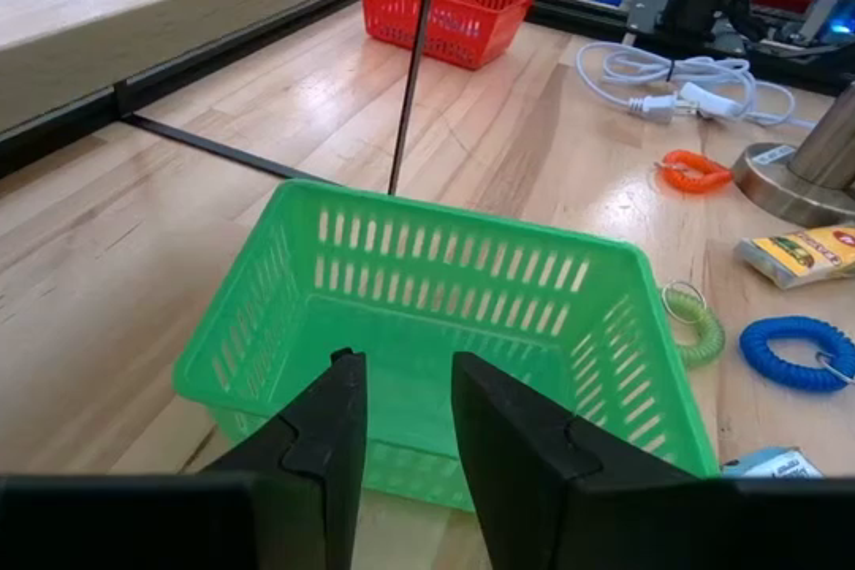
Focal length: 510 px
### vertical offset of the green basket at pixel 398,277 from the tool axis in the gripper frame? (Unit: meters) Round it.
down: 0.02 meters

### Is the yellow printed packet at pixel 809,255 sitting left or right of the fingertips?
right

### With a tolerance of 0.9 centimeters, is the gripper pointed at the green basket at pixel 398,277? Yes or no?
no

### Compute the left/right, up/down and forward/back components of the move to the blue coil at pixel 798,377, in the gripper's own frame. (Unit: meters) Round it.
right: 0.19 meters, then down: 0.06 meters, then forward: 0.11 meters

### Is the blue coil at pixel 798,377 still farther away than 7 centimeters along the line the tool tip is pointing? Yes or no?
yes

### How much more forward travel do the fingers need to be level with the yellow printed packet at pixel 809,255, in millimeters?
around 183 millimeters

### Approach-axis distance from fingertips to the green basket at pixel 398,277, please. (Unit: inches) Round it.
around 5 inches

